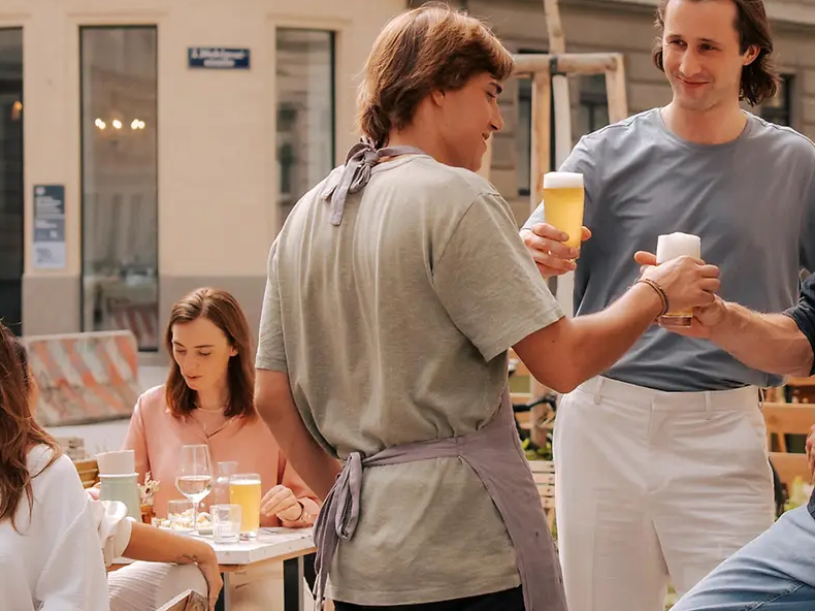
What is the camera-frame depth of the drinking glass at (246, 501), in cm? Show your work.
Opposite edges: (245, 473), (245, 538)
True span across the line of sight ≈ 18.5 cm
Span in the image = 538 - 473 = 65 px
Focal length ≈ 1820 px
Depth = focal length × true span / span in the image = 1820 × 18.5 / 65 = 518.0 cm
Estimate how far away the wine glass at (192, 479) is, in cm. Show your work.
Opposite edges: (200, 444), (193, 507)
True span across the line of sight ≈ 18.6 cm
Span in the image = √((200 - 193)² + (507 - 444)²) = 63 px
Depth = focal length × true span / span in the image = 1820 × 18.6 / 63 = 537.3 cm
